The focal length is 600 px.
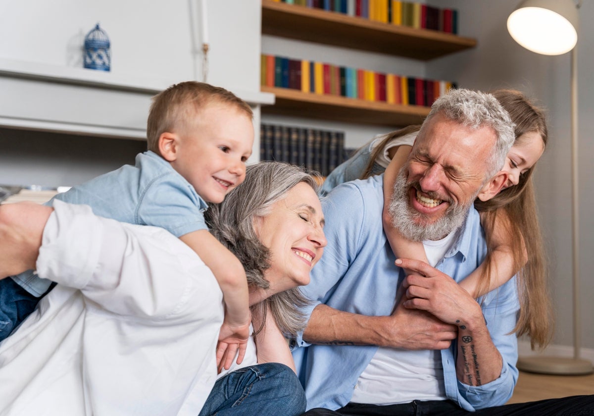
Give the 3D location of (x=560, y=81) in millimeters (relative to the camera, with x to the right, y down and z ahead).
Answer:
(1633, -785, 3750)

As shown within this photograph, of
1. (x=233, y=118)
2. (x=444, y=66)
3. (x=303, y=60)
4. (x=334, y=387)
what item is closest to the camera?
(x=233, y=118)

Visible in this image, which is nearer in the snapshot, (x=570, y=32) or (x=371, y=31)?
(x=570, y=32)

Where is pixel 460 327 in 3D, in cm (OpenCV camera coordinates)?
(39, 28, 143)

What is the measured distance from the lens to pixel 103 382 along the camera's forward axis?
0.86 metres

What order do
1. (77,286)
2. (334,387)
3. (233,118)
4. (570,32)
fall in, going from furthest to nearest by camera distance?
(570,32), (334,387), (233,118), (77,286)

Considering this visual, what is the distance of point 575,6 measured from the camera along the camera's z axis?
3404 mm

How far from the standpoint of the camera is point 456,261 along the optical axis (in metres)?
1.58

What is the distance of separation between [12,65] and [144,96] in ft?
1.82

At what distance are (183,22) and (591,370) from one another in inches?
110

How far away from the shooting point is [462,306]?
4.59ft

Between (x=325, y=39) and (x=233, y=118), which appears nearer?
(x=233, y=118)

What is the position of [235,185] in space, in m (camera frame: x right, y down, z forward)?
(-0.12, -0.04, 1.20)

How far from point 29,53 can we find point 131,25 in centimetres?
47

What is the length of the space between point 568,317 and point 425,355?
2559 mm

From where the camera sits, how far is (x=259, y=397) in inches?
45.2

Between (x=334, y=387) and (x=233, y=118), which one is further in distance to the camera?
(x=334, y=387)

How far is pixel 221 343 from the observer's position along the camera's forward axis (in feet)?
3.84

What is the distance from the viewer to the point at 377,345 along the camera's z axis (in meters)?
1.47

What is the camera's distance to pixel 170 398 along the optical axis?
913 mm

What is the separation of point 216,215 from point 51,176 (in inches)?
88.7

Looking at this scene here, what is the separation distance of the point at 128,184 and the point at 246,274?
0.28 m

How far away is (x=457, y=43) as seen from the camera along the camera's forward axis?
13.8ft
